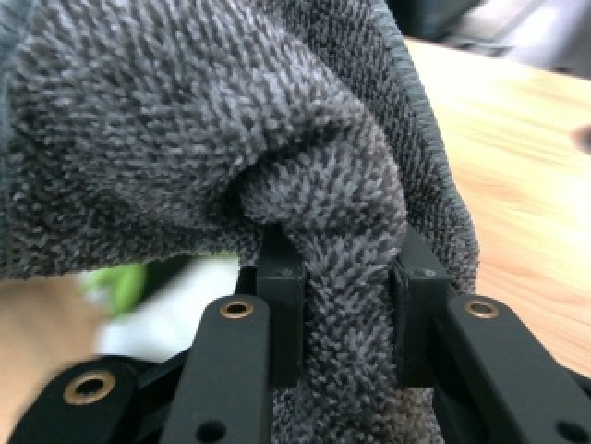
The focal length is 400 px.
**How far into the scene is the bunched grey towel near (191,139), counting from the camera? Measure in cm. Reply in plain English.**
In this image, the depth of the bunched grey towel near (191,139) is roughly 7.5 cm.

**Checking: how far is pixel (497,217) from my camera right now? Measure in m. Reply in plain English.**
From where the picture was taken, pixel (497,217) is about 0.302 m away.

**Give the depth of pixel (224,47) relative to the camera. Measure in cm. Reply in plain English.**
Relative to the camera, pixel (224,47) sits at a depth of 7.2 cm.

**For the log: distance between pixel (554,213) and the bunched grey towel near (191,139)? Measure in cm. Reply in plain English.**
The segment joining pixel (554,213) and the bunched grey towel near (191,139) has a length of 30.7 cm.

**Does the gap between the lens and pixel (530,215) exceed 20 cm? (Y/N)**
Y.

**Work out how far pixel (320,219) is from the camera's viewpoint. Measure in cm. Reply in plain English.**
The estimated depth of pixel (320,219) from the camera is 8.1 cm.

